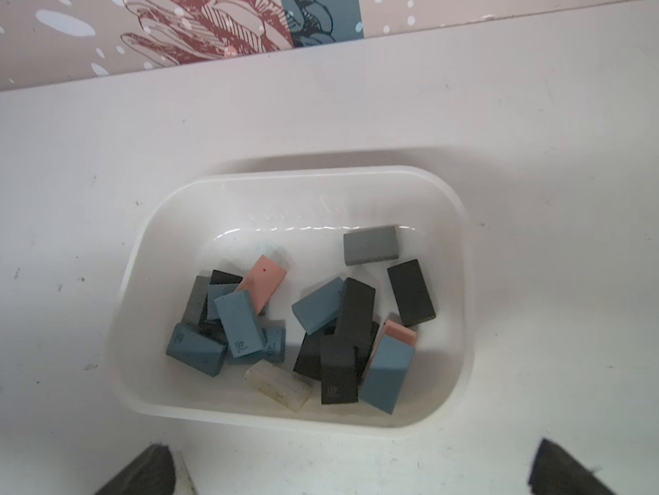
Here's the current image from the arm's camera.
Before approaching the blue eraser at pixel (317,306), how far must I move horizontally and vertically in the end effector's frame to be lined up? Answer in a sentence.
You'd move 0.026 meters to the left and 0.074 meters down.
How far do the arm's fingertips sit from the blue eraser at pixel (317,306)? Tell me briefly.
0.192 meters.
